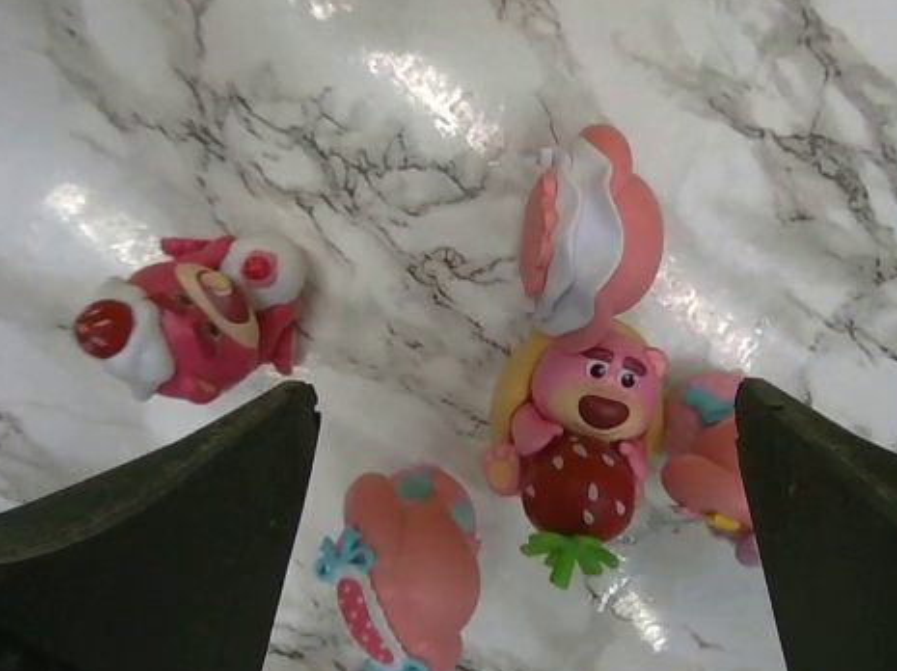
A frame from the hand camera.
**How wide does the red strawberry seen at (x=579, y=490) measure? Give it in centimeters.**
That'd be about 2.9 centimeters.

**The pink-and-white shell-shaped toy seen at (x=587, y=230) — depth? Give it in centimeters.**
Close to 18.0 centimeters.

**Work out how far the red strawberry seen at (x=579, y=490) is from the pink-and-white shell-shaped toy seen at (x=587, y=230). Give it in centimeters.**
Around 6.8 centimeters.

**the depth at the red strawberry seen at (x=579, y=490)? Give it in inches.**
7.7 inches.

